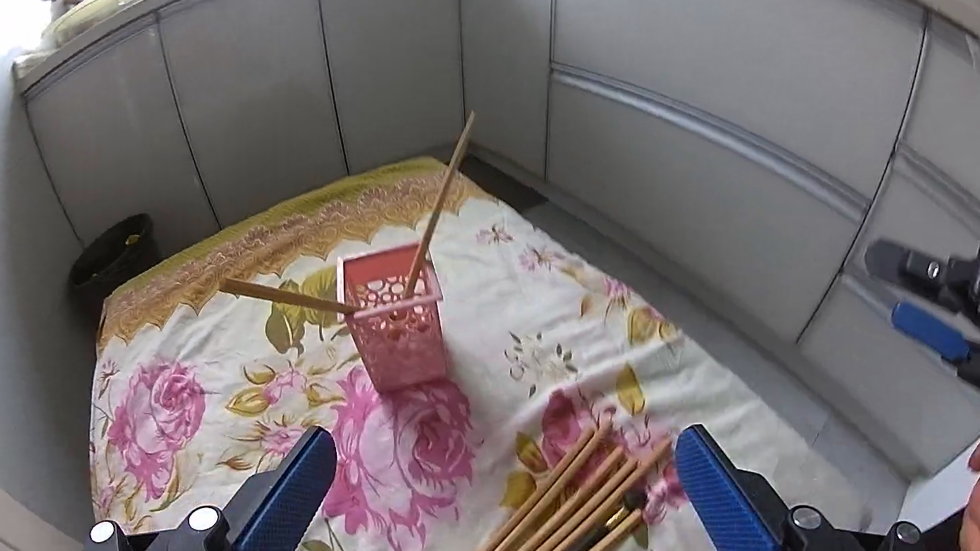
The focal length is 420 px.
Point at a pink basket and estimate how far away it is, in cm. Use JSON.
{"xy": [397, 335], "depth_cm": 31.2}
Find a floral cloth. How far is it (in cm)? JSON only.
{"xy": [207, 384], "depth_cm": 34.5}
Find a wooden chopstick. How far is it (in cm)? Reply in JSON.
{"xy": [230, 286], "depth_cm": 18.6}
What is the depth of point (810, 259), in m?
0.57
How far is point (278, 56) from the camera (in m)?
0.75
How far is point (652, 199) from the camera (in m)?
0.81
